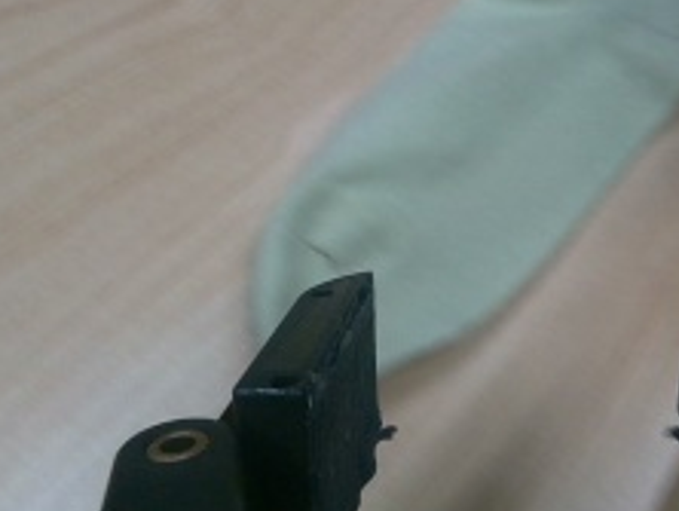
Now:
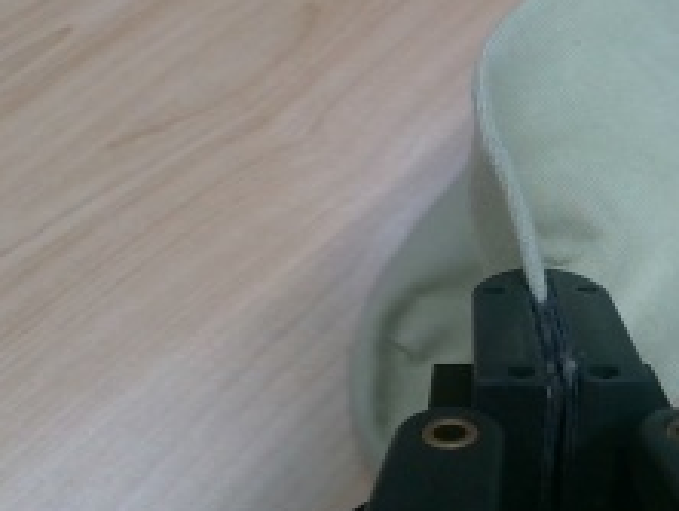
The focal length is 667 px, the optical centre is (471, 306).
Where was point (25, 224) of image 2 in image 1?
out of view
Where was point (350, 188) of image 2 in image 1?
[268, 75]
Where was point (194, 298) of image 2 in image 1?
[64, 196]
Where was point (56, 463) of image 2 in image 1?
out of view
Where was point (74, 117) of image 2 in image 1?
out of view
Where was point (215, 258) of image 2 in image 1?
[95, 151]
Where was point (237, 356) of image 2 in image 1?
[112, 264]
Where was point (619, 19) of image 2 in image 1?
out of view
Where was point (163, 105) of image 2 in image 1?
out of view
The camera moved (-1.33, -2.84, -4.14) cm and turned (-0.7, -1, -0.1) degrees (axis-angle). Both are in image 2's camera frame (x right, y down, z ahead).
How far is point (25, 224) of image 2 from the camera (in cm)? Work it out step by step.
In image 1: out of view, so can't triangulate
Depth by eye ≈ 22.2 cm
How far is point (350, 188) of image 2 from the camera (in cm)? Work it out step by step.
In image 1: (268, 75)
Lens distortion: small
With the camera's turn undone = (268, 75) rotated by (0.7, 1, 0.1) degrees = (280, 67)
Parallax in y = 67 - 188 = -121 px
Pixels from centre = 67 - 306 = -239 px
Depth = (focal length × move down - pixels from centre × move ahead) / parallax = (667 × (-2.84) - (-239) × (-4.14)) / (-121) = (-1894.28 - 989.46) / (-121) = -2883.74 / (-121) = 23.8 cm
